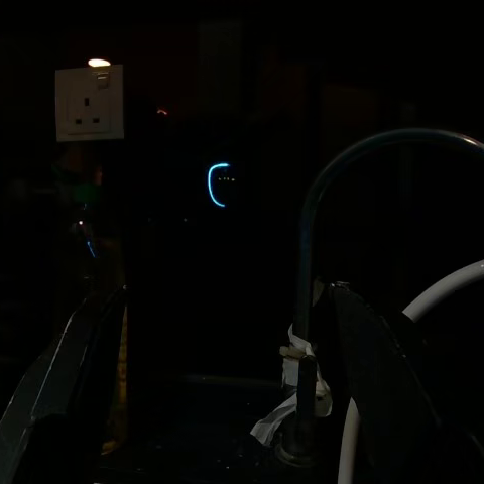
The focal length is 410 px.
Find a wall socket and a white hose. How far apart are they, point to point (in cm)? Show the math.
Wall socket: pixel (88, 91), depth ≈ 44.8 cm
White hose: pixel (482, 269), depth ≈ 29.3 cm
Gap in the image plane ≈ 37.8 cm
Depth gap = 44.8 − 29.3 = 15.5 cm
Total distance = √(gap in the image plane² + depth gap²) = √(37.8² + 15.5²) = 40.9 cm
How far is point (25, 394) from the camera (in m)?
0.07
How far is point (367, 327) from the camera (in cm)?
9.0
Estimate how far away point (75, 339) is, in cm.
7.9
